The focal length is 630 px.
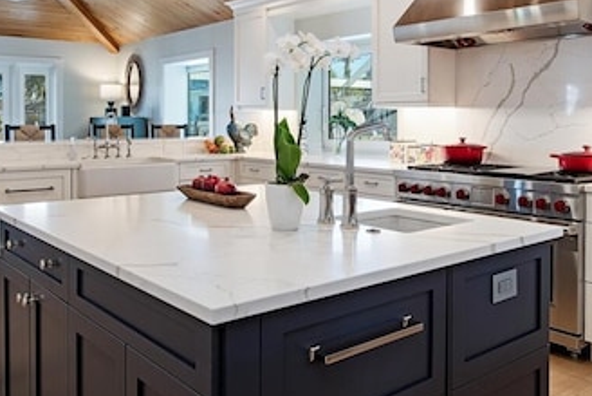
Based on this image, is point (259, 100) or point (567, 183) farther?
point (259, 100)

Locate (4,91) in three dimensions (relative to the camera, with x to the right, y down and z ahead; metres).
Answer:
(-4.12, -1.52, 8.80)

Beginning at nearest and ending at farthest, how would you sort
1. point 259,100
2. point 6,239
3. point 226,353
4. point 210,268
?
point 226,353 → point 210,268 → point 6,239 → point 259,100

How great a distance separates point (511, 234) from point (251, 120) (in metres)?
4.75

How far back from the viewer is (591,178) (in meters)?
3.37

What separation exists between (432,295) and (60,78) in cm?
858

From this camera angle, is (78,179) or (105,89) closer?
(78,179)

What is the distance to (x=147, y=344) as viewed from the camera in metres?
1.50

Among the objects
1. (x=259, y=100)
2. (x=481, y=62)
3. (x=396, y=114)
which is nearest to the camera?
(x=481, y=62)

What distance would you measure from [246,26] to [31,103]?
452cm

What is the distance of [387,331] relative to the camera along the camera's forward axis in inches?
61.2

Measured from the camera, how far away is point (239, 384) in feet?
4.22

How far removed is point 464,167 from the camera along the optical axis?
4039 millimetres

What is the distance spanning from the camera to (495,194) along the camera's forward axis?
3562 mm

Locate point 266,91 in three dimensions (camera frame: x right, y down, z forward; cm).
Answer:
(-28, -101, 587)

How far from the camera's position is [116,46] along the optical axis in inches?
366

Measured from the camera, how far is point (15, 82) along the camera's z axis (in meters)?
8.82

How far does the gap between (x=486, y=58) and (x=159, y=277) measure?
11.3ft

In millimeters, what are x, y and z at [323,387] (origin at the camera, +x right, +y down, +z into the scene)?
(61, 410, 1440)

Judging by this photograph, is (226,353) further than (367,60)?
No

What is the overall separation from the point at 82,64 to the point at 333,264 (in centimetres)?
865

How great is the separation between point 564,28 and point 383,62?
55.7 inches

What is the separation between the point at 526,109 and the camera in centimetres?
407
